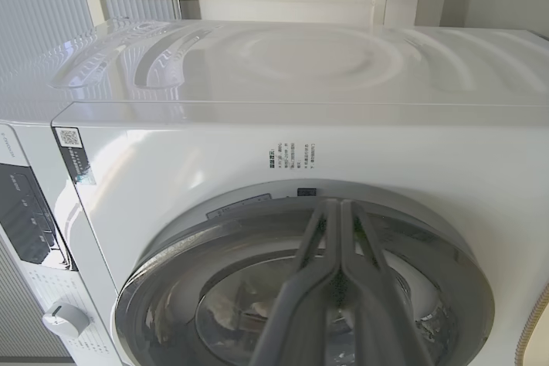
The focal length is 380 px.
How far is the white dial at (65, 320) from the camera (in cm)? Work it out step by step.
Real size: about 5.2 cm
Opposite edges: (46, 311), (83, 329)
Size in pixels = sqrt((83 - 46)^2 + (329 - 311)^2) = 41 px
Distance = focal length * real size / size in pixels = 380 * 5.2 / 41 = 48.2 cm
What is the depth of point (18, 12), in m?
0.984
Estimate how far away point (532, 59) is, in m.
0.511
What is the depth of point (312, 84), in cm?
41.3
